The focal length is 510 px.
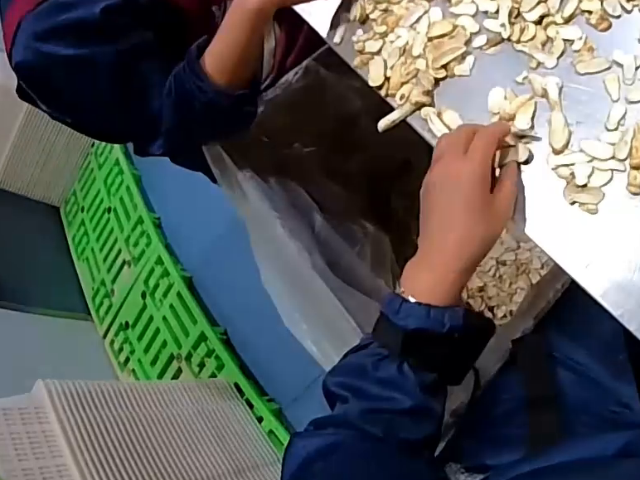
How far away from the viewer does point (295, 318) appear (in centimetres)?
82.6

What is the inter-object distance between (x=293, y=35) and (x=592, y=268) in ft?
1.866

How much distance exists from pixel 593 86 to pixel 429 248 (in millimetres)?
221

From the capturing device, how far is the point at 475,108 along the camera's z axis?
47.7 centimetres

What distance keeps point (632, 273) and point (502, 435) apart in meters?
0.187

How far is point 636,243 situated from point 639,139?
9.5 centimetres

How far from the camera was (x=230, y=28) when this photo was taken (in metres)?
0.578

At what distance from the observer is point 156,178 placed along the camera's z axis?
216.7 cm

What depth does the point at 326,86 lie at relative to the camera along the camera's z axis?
81.2cm

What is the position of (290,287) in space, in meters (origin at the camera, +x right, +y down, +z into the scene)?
(-0.046, 0.072, 0.772)

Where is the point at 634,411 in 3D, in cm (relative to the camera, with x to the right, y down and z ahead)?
(28.4, 18.1, 40.2)

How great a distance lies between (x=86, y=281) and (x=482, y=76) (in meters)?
2.281

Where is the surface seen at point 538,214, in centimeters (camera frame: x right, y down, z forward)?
(19.7, -2.0, 43.1)

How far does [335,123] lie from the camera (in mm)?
863

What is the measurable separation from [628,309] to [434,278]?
0.564 ft

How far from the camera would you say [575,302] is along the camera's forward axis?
1.653 feet

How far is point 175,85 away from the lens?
24.00 inches

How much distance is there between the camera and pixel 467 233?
0.395 m
